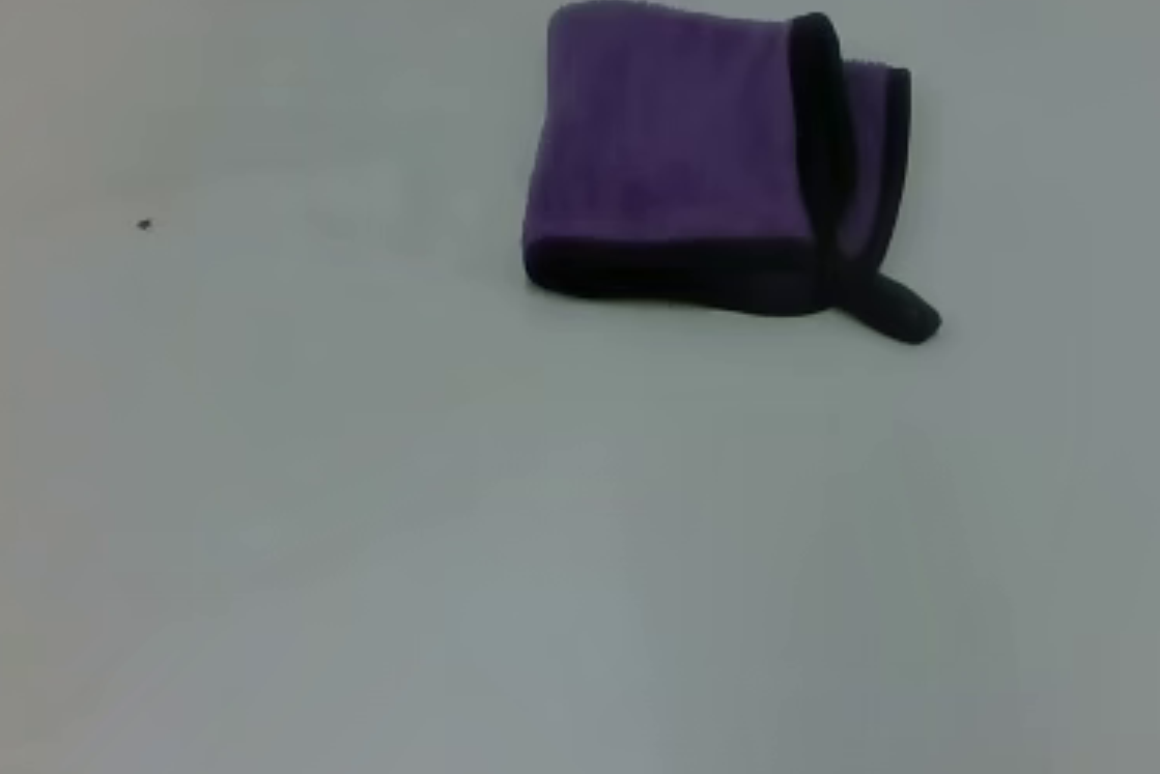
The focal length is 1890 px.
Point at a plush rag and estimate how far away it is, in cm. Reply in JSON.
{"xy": [723, 166], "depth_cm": 59.2}
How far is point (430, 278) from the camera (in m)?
0.584
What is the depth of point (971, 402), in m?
0.564
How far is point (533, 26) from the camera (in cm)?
64.4
